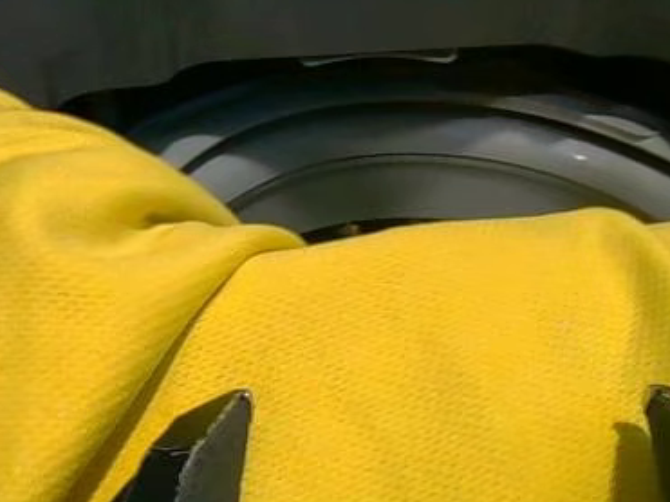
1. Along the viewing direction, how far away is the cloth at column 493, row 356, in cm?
12.2 centimeters
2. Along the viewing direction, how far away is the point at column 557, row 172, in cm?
52.1 centimeters
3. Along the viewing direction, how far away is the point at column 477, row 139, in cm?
52.8 centimeters
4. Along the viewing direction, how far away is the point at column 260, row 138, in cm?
47.9 centimeters
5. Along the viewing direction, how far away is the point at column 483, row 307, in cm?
12.9 centimeters
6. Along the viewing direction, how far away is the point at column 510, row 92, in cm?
51.4 centimeters
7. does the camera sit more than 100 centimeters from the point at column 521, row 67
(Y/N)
N
